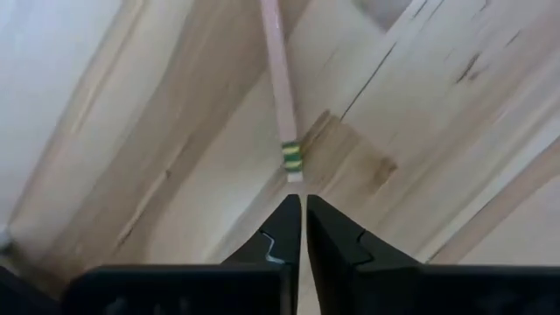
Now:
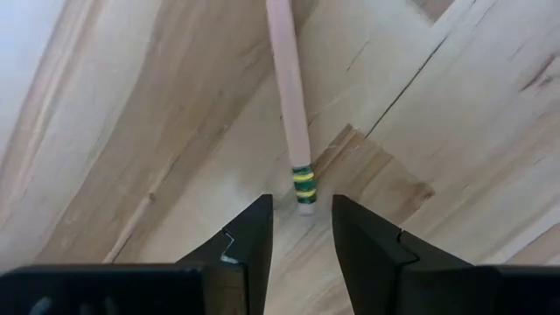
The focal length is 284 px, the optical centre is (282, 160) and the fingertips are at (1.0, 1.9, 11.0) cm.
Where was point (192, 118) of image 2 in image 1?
[204, 106]
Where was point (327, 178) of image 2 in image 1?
[311, 154]
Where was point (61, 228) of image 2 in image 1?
[88, 203]
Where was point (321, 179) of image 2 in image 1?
[306, 155]
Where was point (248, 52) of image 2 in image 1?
[250, 51]
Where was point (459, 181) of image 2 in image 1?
[417, 157]
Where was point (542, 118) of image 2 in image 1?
[474, 104]
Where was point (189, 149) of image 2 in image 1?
[201, 130]
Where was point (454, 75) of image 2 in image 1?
[405, 71]
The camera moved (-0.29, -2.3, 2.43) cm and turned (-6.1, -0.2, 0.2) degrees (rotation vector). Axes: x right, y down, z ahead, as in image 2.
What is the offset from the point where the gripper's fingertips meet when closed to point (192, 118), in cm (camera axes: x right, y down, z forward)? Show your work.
Match in image 1: (204, 106)
Lens distortion: small
Without the rotation = (204, 106) rotated by (6.1, 0.2, -0.2) degrees = (203, 74)
Shift in y = 74 - 118 = -44 px
Pixels from centre = 74 - 160 = -86 px
Depth = (focal length * move down - pixels from centre * move ahead) / shift = (284 * (-2.3) - (-86) * 2.43) / (-44) = (-653.2 - (-208.98)) / (-44) = -444.22 / (-44) = 10.1 cm
Right of the camera = (x - centre x) * depth / focal length = (192 - 282) * 10.1 / 284 = -3.2 cm
Down from the camera = (y - centre y) * depth / focal length = (118 - 160) * 10.1 / 284 = -1.5 cm
Offset = (right, down, depth) - fingertips = (-3.2, -1.5, 10.1) - (1.0, 1.9, 11.0) = (-4.2, -3.4, -0.9) cm
Would the fingertips close on that exact spot? no
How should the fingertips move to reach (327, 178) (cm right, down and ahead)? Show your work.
Match in image 1: (311, 154)
Lens distortion: small
Without the rotation = (311, 154) rotated by (6.1, 0.2, -0.2) degrees = (312, 123)
Shift in y = 123 - 178 = -55 px
Pixels from centre = 123 - 160 = -37 px
Depth = (focal length * move down - pixels from centre * move ahead) / shift = (284 * (-2.3) - (-37) * 2.43) / (-55) = (-653.2 - (-89.91)) / (-55) = -563.29 / (-55) = 10.2 cm
Right of the camera = (x - centre x) * depth / focal length = (327 - 282) * 10.2 / 284 = 1.6 cm
Down from the camera = (y - centre y) * depth / focal length = (178 - 160) * 10.2 / 284 = 0.6 cm
Offset = (right, down, depth) - fingertips = (1.6, 0.6, 10.2) - (1.0, 1.9, 11.0) = (0.6, -1.3, -0.8) cm
Would the fingertips close on that exact spot? maybe
